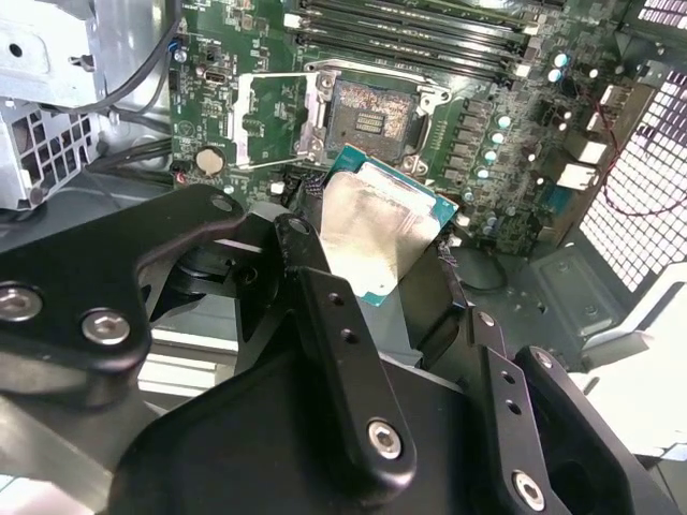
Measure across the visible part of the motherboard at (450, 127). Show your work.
Physical size: about 30.6 cm
Endpoints: (173, 127), (607, 127)
Size in pixels = 607 - 173 = 434 px
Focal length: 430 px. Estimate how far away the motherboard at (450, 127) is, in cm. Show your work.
Depth = focal length * physical size / size in pixels = 430 * 30.6 / 434 = 30.3 cm
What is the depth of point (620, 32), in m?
0.268
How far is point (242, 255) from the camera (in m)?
0.107
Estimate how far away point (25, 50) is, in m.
0.208
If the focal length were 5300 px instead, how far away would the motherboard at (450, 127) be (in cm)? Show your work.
Depth = focal length * physical size / size in pixels = 5300 * 30.6 / 434 = 373.7 cm
